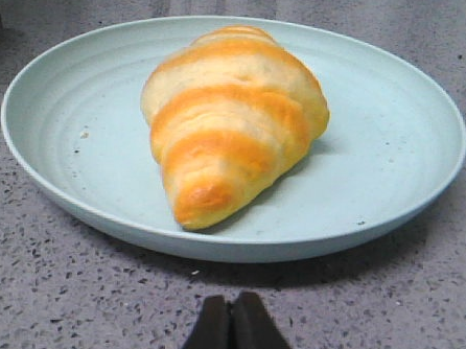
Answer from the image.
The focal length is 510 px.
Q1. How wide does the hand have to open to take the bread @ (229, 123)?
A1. 76 mm

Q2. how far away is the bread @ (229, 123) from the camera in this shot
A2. 196 mm

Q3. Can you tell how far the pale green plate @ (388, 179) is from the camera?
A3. 229 mm

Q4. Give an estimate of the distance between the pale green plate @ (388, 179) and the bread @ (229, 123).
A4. 81 mm

